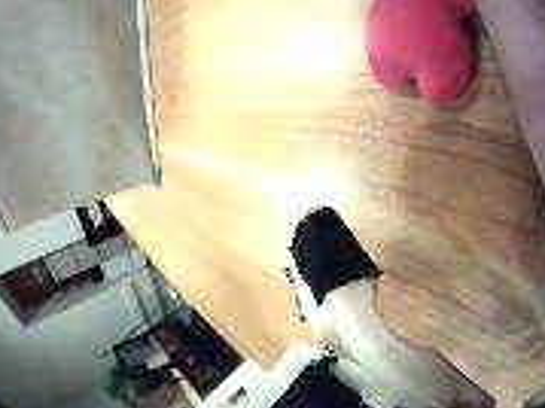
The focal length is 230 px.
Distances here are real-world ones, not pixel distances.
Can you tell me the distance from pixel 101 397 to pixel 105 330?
1.492 m

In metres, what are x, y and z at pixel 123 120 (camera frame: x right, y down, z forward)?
(-0.123, -0.074, 0.162)

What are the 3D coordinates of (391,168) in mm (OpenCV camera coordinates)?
(47, -13, 87)

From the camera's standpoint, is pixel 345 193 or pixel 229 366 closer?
pixel 345 193

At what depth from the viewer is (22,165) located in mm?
103

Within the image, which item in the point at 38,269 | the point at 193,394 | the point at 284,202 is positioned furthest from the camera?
the point at 38,269

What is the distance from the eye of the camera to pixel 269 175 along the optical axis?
5.02 inches

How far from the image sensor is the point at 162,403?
6.034 ft

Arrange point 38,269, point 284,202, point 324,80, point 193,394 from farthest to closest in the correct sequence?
point 38,269 > point 193,394 > point 284,202 > point 324,80

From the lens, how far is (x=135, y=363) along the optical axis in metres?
1.794

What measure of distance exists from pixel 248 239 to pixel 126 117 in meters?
0.146

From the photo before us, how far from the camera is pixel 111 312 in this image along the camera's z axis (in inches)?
105.89

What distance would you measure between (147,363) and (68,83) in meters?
2.899

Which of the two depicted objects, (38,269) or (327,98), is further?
(38,269)

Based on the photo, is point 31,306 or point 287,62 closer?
point 287,62

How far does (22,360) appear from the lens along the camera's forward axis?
1.543 m

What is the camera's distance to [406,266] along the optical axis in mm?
95

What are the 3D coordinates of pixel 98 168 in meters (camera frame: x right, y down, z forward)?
(-0.145, -0.032, 0.158)

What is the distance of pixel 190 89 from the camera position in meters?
0.143

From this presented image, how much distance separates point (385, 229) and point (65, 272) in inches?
127.29

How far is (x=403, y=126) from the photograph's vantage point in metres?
0.079

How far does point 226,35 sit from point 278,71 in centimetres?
4.1

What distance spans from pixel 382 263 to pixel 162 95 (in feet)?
0.629
